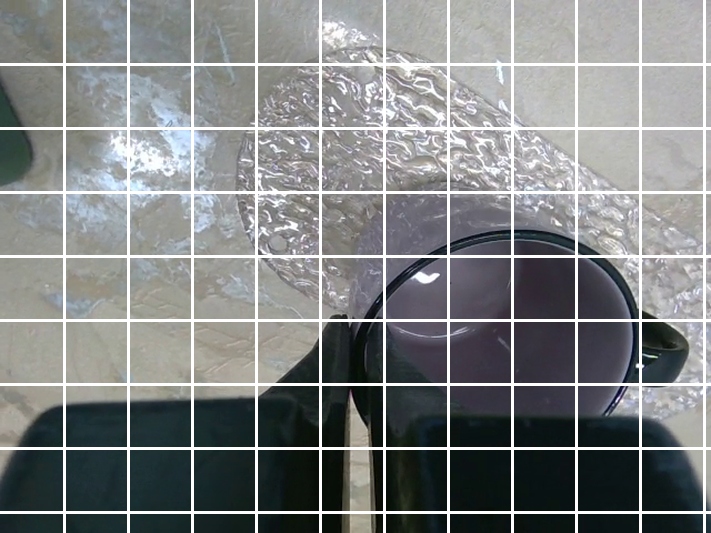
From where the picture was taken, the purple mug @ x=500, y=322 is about 201 millimetres away.
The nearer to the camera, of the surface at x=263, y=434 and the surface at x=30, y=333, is the surface at x=263, y=434.
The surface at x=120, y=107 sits 180 millimetres from the camera.
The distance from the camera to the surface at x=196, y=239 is 204 millimetres.
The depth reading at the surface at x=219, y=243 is 205 millimetres.
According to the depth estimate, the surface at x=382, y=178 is 198 millimetres from the camera.
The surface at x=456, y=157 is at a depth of 197 millimetres.
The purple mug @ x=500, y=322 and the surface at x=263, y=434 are 182 millimetres apart.
